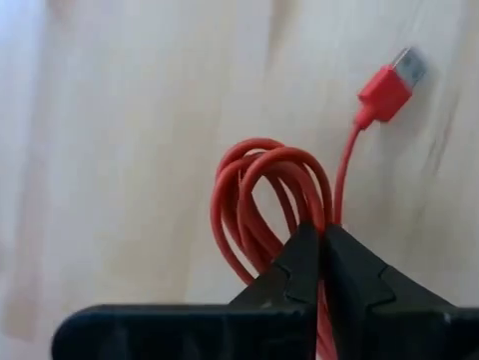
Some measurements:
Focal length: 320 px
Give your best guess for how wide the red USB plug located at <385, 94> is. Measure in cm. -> 1.6 cm.
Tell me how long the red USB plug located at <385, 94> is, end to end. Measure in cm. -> 3.6 cm.
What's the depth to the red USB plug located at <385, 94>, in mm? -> 123 mm.
